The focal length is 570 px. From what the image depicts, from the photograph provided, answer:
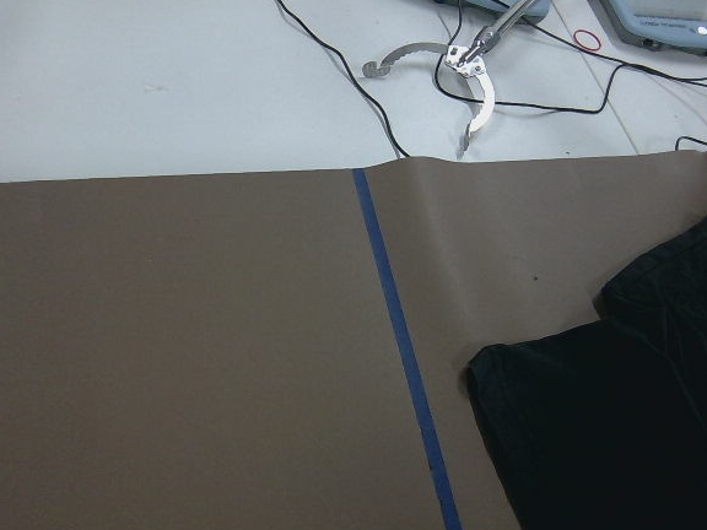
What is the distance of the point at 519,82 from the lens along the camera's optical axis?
2.390 feet

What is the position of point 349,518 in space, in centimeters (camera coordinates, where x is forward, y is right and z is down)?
(33.0, -0.2, 14.7)

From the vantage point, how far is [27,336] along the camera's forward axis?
0.347m

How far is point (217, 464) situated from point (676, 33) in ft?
2.762

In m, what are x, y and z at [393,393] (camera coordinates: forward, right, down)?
(0.374, 0.026, 0.084)

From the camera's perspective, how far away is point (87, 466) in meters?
0.318

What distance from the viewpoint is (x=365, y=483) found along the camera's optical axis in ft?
1.122

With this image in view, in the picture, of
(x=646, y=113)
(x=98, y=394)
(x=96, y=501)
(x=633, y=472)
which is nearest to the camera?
(x=96, y=501)

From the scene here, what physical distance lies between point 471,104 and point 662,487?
1.538ft

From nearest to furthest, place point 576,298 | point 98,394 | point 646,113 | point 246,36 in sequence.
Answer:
1. point 98,394
2. point 576,298
3. point 246,36
4. point 646,113

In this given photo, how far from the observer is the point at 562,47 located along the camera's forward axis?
78.5 centimetres

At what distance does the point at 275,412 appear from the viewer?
0.353m

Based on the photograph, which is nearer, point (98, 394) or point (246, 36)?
point (98, 394)

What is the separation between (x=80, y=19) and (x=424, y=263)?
1.602 feet

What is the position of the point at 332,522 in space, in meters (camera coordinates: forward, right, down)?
(0.328, -0.012, 0.148)

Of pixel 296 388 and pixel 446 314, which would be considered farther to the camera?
pixel 446 314

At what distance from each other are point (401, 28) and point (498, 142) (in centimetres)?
20.6

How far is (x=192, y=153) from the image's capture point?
568mm

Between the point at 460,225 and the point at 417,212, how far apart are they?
0.119 ft

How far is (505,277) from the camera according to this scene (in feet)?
1.436

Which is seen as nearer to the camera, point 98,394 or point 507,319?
point 98,394

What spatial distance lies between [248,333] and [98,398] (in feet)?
0.313

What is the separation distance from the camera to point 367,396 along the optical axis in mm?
369
